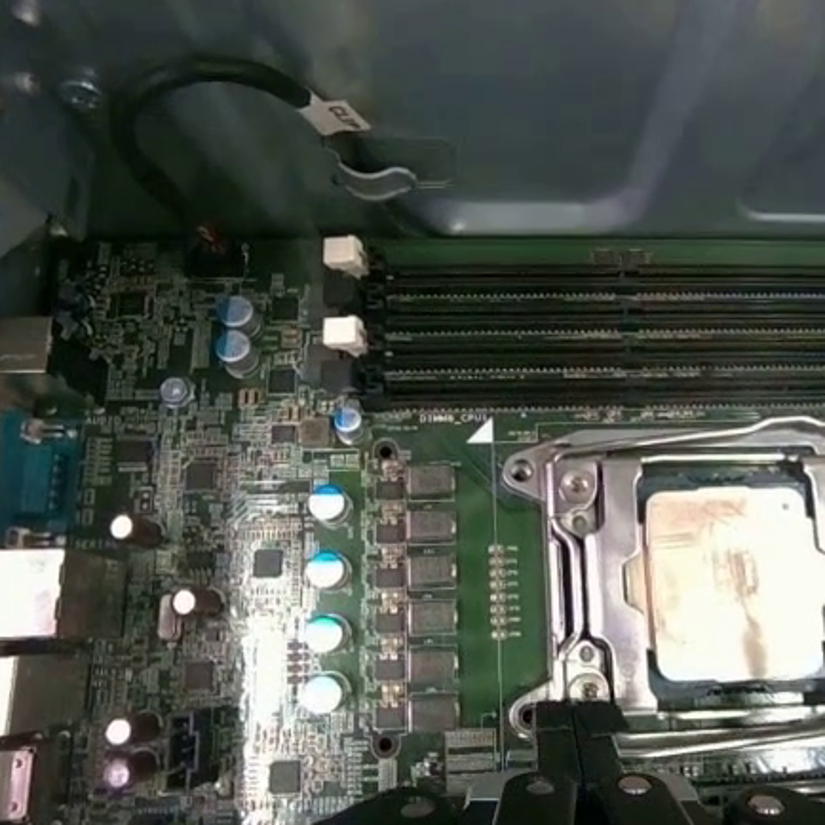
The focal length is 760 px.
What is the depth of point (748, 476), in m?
0.183
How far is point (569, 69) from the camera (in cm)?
14.7
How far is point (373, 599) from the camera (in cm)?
17.2
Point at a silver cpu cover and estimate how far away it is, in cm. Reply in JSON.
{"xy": [727, 595], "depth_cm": 17.0}
